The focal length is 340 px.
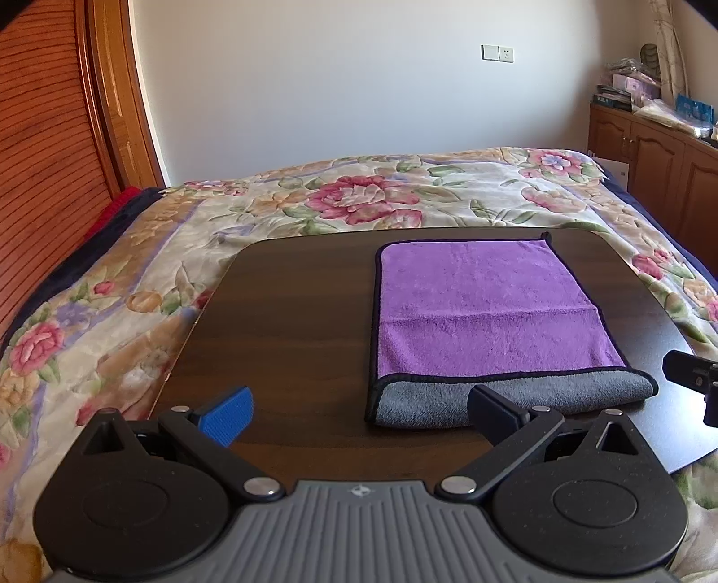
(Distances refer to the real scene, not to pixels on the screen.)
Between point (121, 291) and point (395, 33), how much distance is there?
1.602 metres

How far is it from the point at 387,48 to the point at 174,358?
1.637 metres

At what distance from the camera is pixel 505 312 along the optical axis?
36.2 cm

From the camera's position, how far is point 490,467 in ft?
0.217

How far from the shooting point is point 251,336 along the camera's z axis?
15.17 inches

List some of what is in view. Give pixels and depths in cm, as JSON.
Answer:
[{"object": "floral bedspread", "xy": [134, 287], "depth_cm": 51.0}, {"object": "dark table", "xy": [287, 314], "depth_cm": 41.1}]

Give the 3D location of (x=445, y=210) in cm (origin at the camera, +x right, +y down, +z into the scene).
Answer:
(17.1, -20.4, 64.8)

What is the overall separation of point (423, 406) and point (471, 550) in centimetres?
23.4

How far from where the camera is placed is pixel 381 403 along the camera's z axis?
0.270 meters

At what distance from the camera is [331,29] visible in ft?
3.916

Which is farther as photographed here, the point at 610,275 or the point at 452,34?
the point at 452,34

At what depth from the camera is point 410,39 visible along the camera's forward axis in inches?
47.82

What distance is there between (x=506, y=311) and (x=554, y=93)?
1724 millimetres

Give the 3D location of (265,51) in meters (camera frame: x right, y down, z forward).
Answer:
(-0.484, -1.303, 1.256)

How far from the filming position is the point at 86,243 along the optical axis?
1.903 feet

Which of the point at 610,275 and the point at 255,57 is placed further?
the point at 255,57

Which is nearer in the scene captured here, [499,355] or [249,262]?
[499,355]

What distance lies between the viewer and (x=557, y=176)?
0.785m
